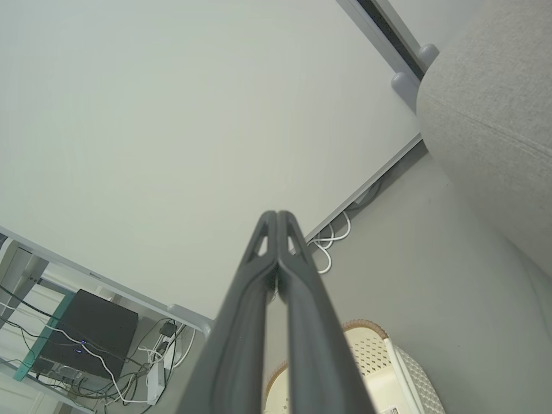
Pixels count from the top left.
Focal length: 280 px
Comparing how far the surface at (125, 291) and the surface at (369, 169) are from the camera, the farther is the surface at (125, 291).
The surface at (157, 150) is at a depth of 0.67 metres.
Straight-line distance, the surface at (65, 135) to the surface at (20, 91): 0.12 metres.
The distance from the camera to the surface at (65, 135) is 0.64 metres.
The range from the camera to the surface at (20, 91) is 0.58 metres.
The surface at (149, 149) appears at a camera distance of 0.67 metres.
